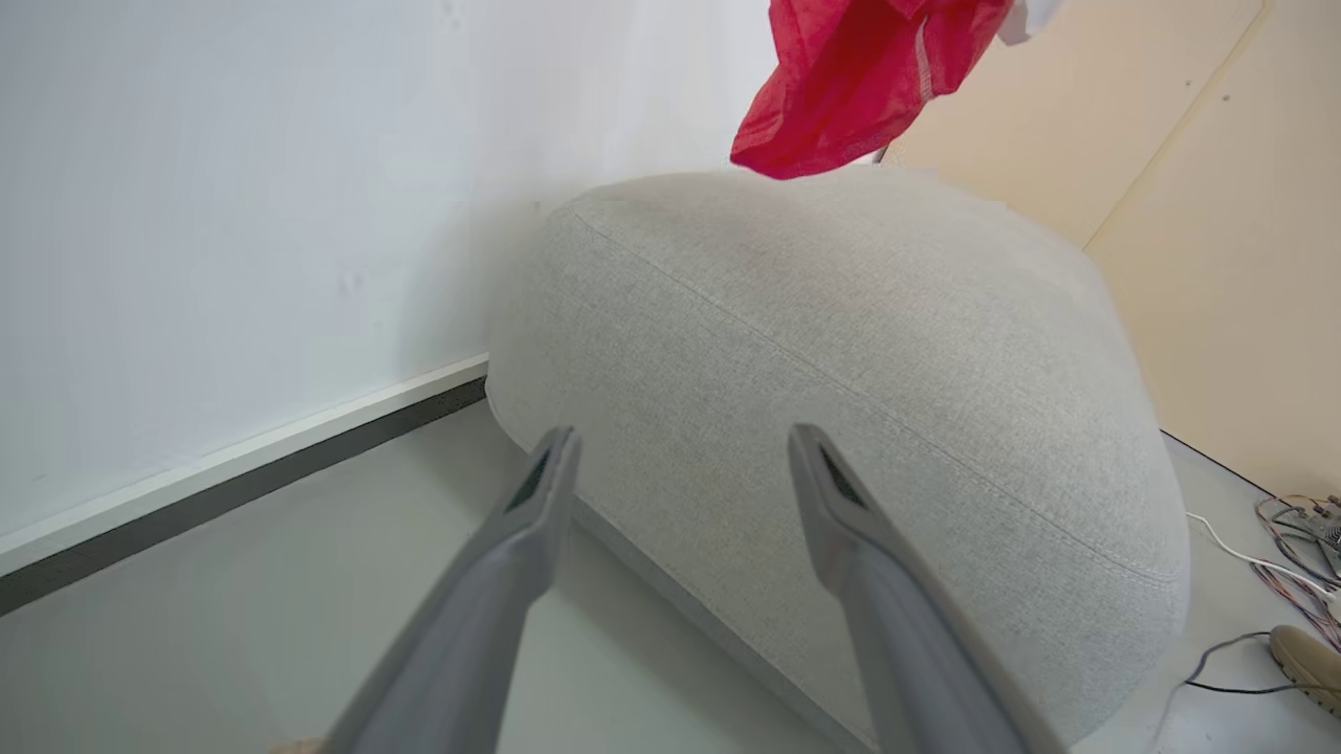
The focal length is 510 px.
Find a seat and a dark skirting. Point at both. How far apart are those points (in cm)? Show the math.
Seat: at (838, 313), depth ≈ 35.5 cm
Dark skirting: at (211, 492), depth ≈ 43.1 cm
Gap in the image plane ≈ 53.7 cm
Depth gap = 43.1 − 35.5 = 7.6 cm
Distance = √(gap in the image plane² + depth gap²) = √(53.7² + 7.6²) = 54.2 cm
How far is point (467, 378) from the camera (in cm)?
61.6
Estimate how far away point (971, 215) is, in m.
0.641
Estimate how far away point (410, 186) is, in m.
0.432
